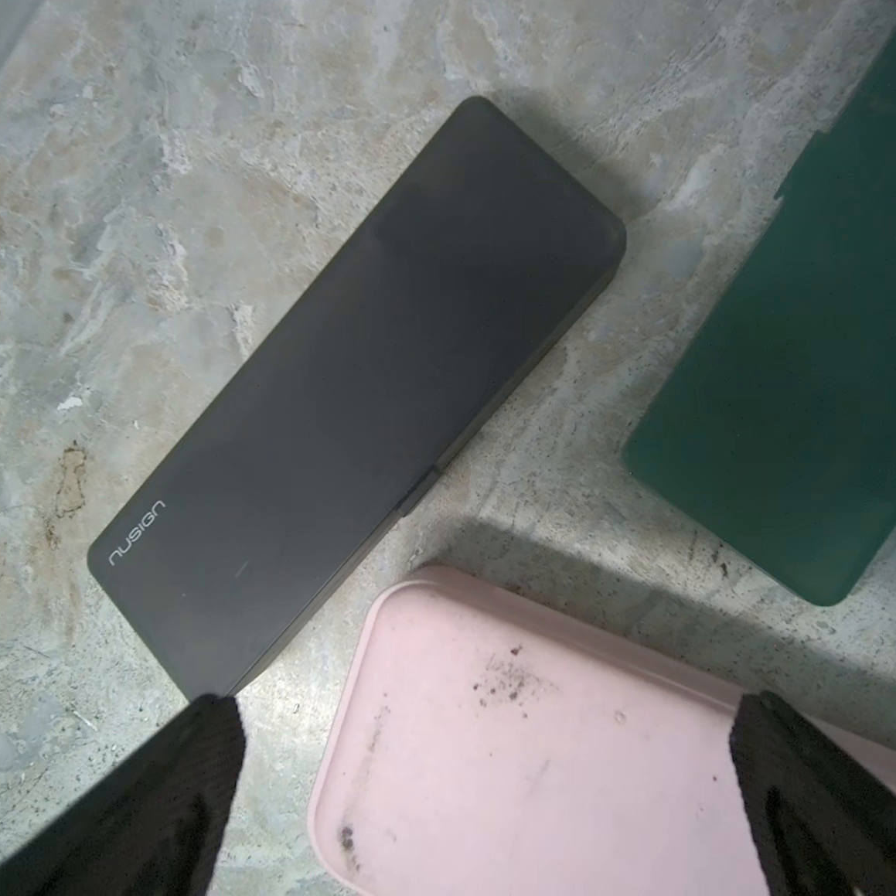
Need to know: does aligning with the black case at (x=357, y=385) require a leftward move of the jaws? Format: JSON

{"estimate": true}

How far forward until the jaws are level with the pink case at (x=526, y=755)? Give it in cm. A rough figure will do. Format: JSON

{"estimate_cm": 3}

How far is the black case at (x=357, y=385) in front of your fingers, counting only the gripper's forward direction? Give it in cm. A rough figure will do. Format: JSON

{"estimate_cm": 9}

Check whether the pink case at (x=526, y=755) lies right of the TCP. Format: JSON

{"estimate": true}

